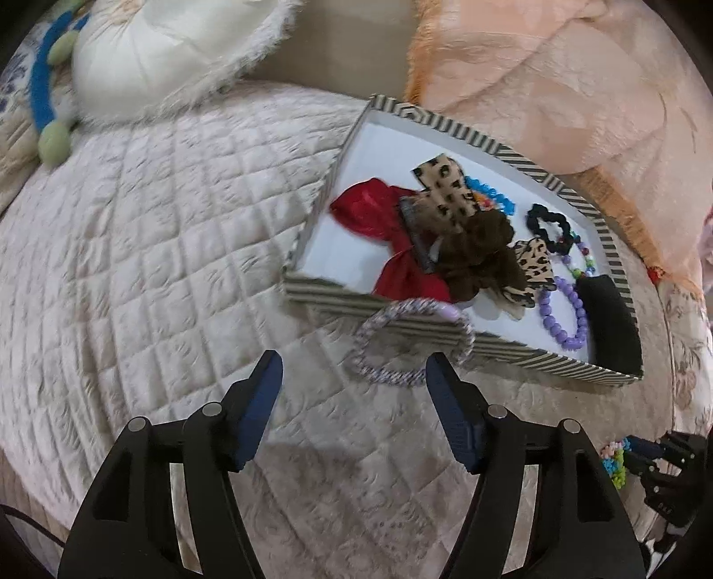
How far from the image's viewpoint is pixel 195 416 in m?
0.07

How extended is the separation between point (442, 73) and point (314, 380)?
0.36 metres

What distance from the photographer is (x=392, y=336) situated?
0.16 m

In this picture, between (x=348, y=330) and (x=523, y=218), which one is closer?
(x=348, y=330)

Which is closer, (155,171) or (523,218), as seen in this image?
(155,171)

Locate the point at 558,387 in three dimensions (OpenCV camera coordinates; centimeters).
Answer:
(15.9, 7.3, 16.0)

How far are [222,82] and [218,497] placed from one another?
0.34 meters

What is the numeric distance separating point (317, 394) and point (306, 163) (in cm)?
18.3

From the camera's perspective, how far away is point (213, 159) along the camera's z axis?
0.20m

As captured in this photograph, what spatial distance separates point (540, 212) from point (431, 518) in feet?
0.95

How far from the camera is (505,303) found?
0.18 m

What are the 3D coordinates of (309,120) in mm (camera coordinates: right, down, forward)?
(-47, -183, 250)

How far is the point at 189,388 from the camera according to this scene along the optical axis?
0.391 feet

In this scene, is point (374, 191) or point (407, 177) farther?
point (407, 177)

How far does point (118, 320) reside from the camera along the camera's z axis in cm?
12.3

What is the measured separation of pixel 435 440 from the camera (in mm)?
131

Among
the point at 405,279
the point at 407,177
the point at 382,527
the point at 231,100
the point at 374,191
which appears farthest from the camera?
the point at 231,100

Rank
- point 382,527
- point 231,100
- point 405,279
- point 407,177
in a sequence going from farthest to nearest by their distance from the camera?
point 231,100 > point 407,177 > point 405,279 > point 382,527

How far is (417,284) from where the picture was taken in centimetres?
15.4

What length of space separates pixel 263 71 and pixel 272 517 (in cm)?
52.2

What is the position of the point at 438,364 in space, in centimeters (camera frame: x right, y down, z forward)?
(3.3, 2.8, 9.9)

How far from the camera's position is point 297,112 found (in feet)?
0.84

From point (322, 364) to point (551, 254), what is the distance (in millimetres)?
242
